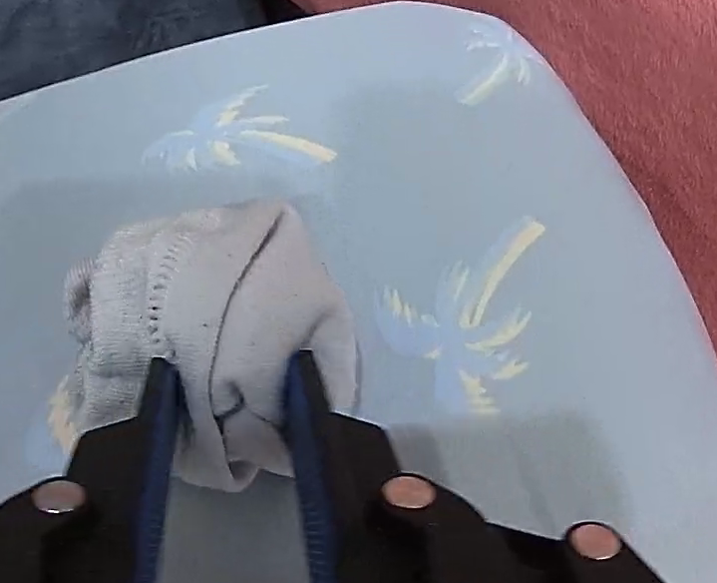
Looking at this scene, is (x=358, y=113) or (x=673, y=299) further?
(x=358, y=113)

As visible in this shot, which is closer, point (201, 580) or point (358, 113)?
point (201, 580)

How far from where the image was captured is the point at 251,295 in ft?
0.37

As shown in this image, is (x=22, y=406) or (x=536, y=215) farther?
(x=536, y=215)

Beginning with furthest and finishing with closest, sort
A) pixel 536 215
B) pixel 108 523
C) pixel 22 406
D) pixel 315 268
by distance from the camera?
pixel 536 215
pixel 22 406
pixel 315 268
pixel 108 523

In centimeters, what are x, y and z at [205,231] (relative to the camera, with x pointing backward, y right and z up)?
(-11.9, -3.0, 1.2)

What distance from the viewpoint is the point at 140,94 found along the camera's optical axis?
195mm

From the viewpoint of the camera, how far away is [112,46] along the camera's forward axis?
1.478ft

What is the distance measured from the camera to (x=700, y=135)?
0.697 feet

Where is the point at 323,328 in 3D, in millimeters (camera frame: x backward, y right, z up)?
(-120, -7, -7)

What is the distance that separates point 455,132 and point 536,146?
2.5 centimetres

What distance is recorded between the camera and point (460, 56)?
19.5cm

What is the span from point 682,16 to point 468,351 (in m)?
0.15

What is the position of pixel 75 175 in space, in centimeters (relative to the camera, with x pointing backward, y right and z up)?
(-17.9, -8.9, 3.6)

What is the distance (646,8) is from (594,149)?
0.07 meters

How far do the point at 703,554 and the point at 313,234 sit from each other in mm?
131

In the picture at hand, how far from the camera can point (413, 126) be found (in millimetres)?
180

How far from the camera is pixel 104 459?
8.5 cm

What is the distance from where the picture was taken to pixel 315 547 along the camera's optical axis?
8.0cm

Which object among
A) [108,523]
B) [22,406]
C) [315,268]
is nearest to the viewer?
[108,523]

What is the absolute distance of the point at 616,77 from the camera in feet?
0.75

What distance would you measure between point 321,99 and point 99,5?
34.5cm

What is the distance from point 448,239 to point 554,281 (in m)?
0.03
